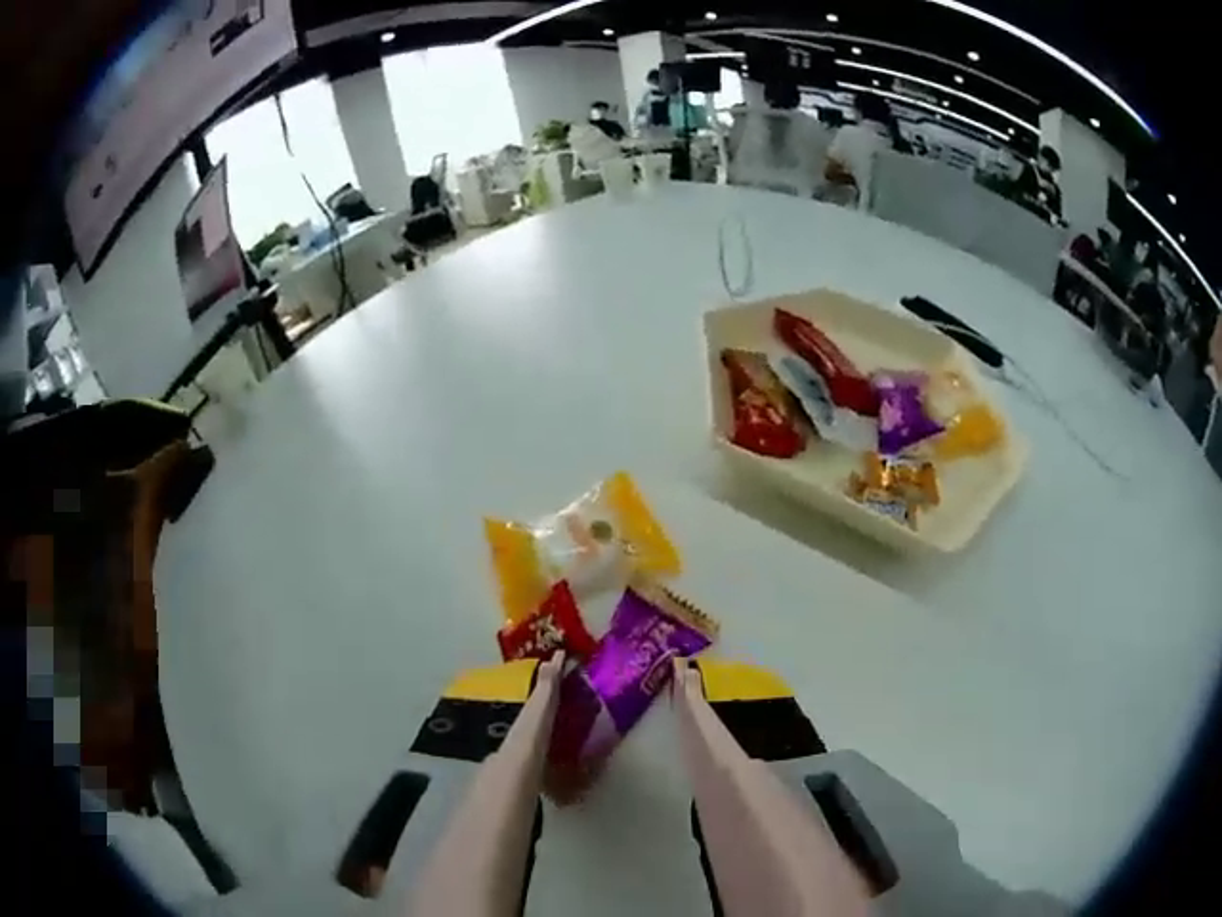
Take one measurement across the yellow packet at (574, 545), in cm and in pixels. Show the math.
Actual size ≈ 7.0 cm
Opposite edges: (496, 569), (655, 521)
Size in pixels = sqrt((655 - 496)^2 + (569 - 521)^2) = 166 px
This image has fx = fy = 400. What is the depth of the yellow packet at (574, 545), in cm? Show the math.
Depth = focal length * actual size / size in pixels = 400 * 7.0 / 166 = 16.9 cm
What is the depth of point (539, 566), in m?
0.155
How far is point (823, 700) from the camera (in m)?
0.120
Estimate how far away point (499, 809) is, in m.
0.043
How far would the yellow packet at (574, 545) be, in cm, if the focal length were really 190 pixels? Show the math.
Depth = focal length * actual size / size in pixels = 190 * 7.0 / 166 = 8.0 cm
